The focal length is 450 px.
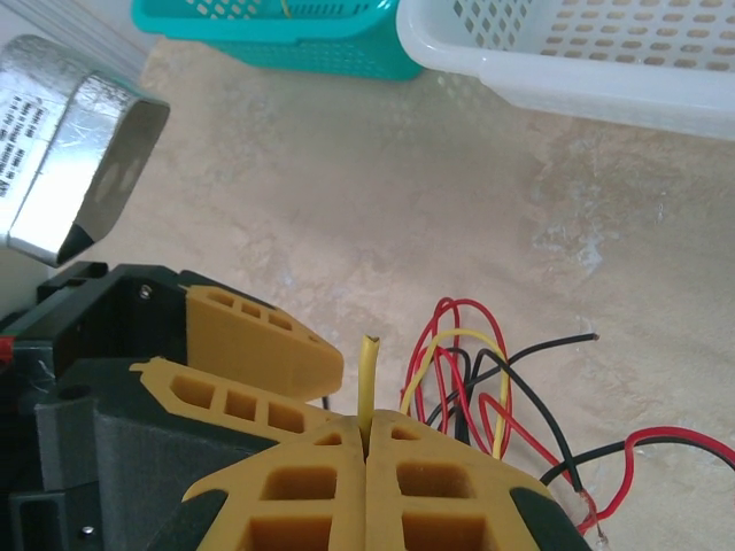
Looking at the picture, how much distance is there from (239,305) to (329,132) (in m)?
0.25

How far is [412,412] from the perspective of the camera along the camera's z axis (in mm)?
297

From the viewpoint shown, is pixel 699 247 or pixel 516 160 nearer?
pixel 699 247

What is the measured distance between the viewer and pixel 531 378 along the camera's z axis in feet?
0.88

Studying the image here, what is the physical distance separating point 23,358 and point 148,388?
0.03 m

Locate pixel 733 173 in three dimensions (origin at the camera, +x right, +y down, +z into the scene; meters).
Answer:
(0.201, -0.054, 0.245)

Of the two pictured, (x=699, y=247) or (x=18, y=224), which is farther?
(x=699, y=247)

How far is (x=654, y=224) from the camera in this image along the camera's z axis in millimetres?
257

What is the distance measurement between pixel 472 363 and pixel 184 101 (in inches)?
16.22

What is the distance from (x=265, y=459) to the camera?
7.3 centimetres

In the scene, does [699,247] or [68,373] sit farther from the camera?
[699,247]

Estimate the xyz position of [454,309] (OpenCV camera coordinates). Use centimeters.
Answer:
(5.9, 2.4, 29.8)

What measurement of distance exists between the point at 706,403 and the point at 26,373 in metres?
0.28

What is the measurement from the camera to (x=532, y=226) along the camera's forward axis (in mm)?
289

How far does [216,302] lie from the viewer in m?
0.16

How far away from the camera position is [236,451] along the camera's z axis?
9.1 cm

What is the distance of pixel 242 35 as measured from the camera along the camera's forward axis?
301 millimetres

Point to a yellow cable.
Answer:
[368,373]
